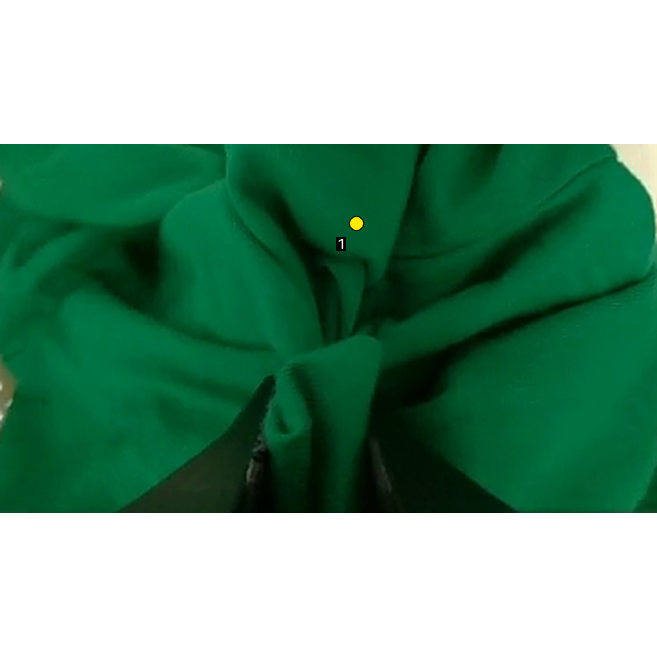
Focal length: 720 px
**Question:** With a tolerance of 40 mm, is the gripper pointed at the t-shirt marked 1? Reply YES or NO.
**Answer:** YES

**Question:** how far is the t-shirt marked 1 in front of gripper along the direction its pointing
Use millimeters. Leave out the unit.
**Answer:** 30

